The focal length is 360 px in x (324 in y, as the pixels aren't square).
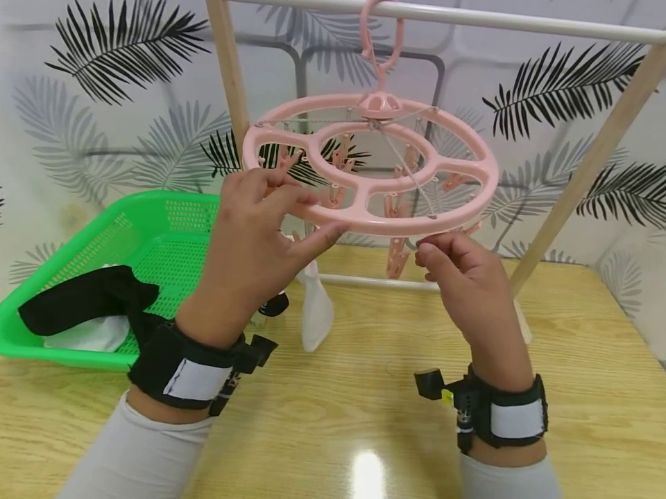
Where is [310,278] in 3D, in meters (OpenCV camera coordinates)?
(-0.024, 0.035, 0.395)

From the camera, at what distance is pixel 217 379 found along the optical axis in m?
0.277

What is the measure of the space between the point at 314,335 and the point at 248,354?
162 mm

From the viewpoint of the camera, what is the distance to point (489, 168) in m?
0.391

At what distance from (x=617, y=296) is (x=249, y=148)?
0.693 m

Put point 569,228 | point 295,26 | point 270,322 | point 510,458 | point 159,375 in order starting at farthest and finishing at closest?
point 569,228, point 270,322, point 295,26, point 510,458, point 159,375

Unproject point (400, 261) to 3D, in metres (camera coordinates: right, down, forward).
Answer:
(0.073, 0.014, 0.381)

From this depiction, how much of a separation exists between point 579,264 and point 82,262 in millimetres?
896

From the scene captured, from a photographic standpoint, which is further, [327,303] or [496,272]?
[327,303]

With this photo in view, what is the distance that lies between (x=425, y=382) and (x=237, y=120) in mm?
372

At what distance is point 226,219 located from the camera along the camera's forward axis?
28.8cm

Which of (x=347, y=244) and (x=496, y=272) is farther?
(x=347, y=244)

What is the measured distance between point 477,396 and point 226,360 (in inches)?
8.48

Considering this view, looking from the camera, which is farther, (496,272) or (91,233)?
(91,233)

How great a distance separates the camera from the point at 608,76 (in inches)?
17.22

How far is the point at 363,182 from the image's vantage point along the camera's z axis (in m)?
0.367

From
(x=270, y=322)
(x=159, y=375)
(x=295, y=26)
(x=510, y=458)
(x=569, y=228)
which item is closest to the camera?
(x=159, y=375)

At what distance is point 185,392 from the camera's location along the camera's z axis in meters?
0.269

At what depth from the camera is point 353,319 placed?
0.578 m

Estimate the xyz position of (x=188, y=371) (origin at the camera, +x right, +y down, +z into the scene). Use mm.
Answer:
(-103, 97, 267)

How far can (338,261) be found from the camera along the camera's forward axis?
0.713 metres

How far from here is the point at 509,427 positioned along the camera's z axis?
0.950 ft

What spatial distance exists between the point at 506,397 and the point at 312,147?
33.9 cm
